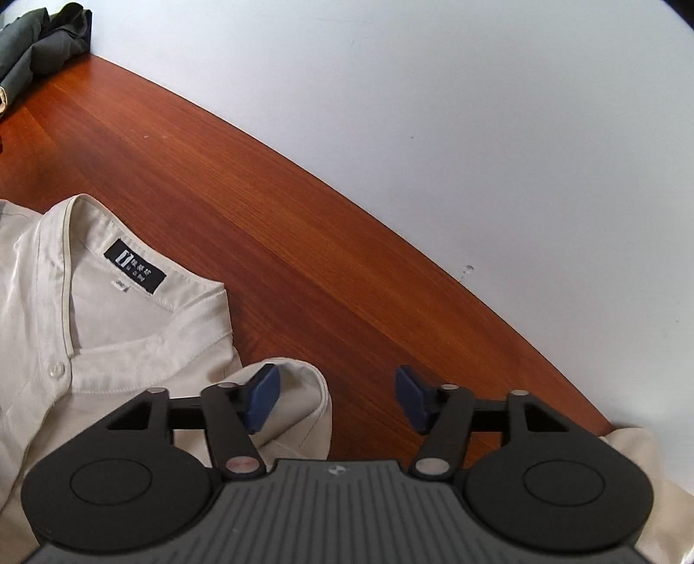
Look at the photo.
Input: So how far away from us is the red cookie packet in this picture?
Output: I don't see a red cookie packet.
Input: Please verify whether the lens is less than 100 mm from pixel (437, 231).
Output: no
